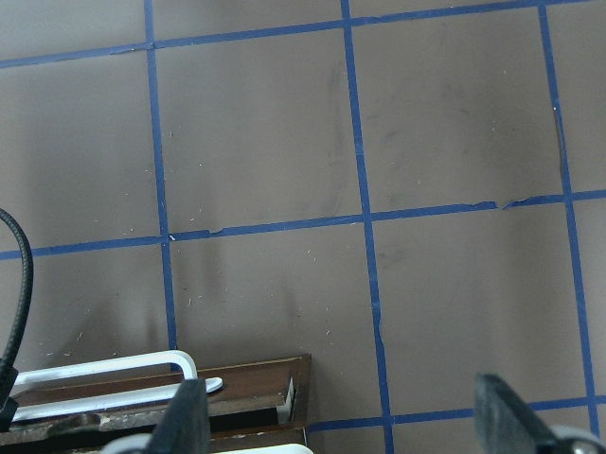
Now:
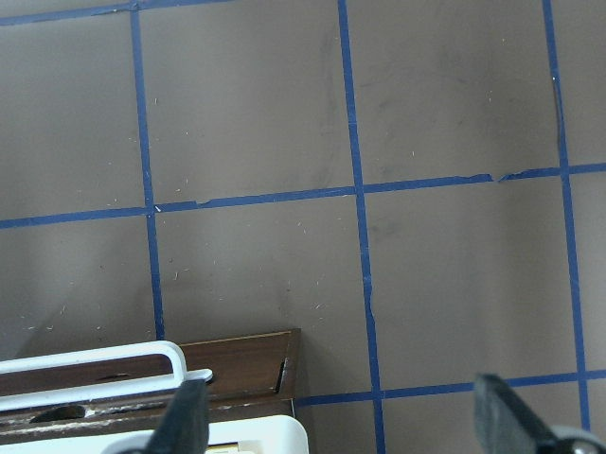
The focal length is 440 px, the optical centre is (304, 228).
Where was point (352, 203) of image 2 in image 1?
[360, 231]
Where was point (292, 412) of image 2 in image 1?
[304, 441]
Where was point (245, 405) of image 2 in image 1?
[259, 434]
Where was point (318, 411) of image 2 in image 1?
[329, 437]
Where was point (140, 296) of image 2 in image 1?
[155, 323]
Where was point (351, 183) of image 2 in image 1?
[359, 212]
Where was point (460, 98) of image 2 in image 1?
[464, 128]
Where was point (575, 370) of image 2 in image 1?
[584, 394]
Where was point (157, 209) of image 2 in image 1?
[172, 238]
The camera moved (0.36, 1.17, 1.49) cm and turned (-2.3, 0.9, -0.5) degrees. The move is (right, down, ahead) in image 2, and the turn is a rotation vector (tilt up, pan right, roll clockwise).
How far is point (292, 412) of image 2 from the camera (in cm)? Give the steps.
In image 1: (304, 441)
Lens distortion: small
Corrected for the turn = (304, 441) rotated by (2.3, -0.9, 0.5) degrees = (295, 420)
Parallax in y = 420 - 412 = 8 px, too small to triangulate
Estimated depth ≈ 29.9 cm
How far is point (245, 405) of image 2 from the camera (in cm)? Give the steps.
In image 1: (259, 434)
Lens distortion: small
Corrected for the turn = (259, 434) rotated by (2.3, -0.9, 0.5) degrees = (251, 413)
Parallax in y = 413 - 405 = 8 px, too small to triangulate
Estimated depth ≈ 30.0 cm
